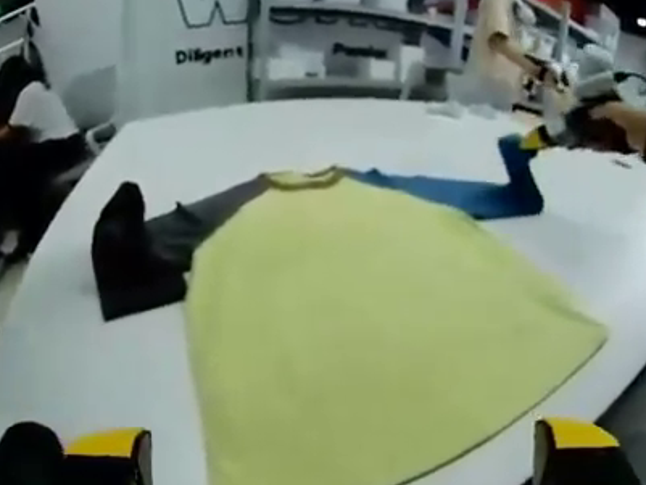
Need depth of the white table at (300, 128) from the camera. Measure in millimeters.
788 mm
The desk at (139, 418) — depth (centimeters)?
19 cm
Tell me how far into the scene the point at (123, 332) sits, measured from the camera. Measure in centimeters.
25 cm
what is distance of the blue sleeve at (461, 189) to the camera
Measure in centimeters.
51 cm
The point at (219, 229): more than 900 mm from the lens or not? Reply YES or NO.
NO
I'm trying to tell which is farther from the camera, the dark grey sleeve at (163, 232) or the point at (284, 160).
the point at (284, 160)
